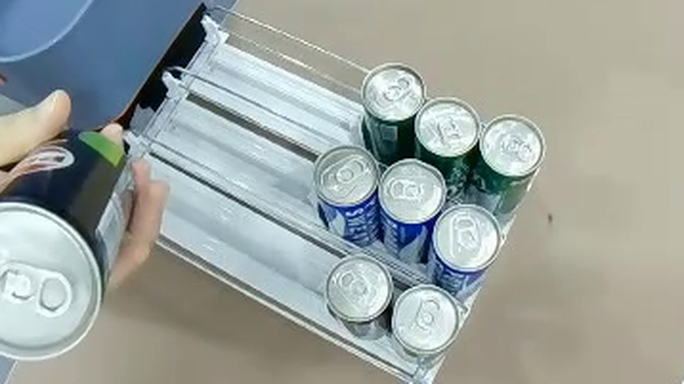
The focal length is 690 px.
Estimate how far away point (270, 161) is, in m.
0.679
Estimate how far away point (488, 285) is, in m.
0.640
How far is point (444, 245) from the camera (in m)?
0.505
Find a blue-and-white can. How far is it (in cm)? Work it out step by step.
Position in the image: (344, 174)
Opposite edges: (318, 197), (375, 194)
Span in pixels = sqrt((375 - 318)^2 + (197 - 194)^2) = 57 px
Actual span: about 4.4 cm
Depth = focal length * actual span / span in pixels = 690 * 4.4 / 57 = 53.3 cm
